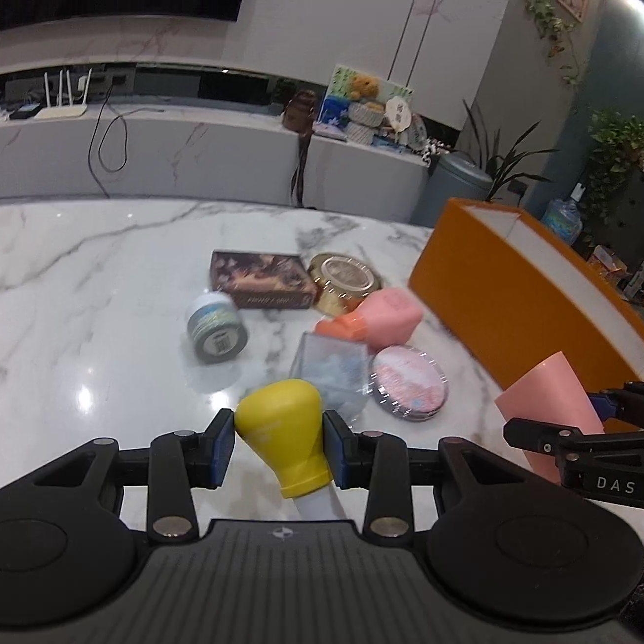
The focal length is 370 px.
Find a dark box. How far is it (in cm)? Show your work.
Position in the image: (263, 280)
Edge pixels: (209, 277), (315, 284)
Size in pixels = sqrt((315 - 209)^2 + (284 - 277)^2) = 106 px
Actual size: about 9.3 cm
Depth = focal length * actual size / size in pixels = 370 * 9.3 / 106 = 32.5 cm
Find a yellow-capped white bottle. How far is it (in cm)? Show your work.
Position in the image: (283, 436)
Edge pixels: (254, 452), (322, 426)
Size in pixels = sqrt((322 - 254)^2 + (452 - 426)^2) = 73 px
Actual size: about 2.8 cm
Depth = focal length * actual size / size in pixels = 370 * 2.8 / 73 = 14.2 cm
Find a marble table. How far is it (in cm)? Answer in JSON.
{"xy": [33, 278], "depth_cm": 28.6}
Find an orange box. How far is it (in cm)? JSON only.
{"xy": [528, 297], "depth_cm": 28.0}
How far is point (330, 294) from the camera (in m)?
0.33
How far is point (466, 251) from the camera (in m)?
0.33
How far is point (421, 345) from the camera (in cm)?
34.1
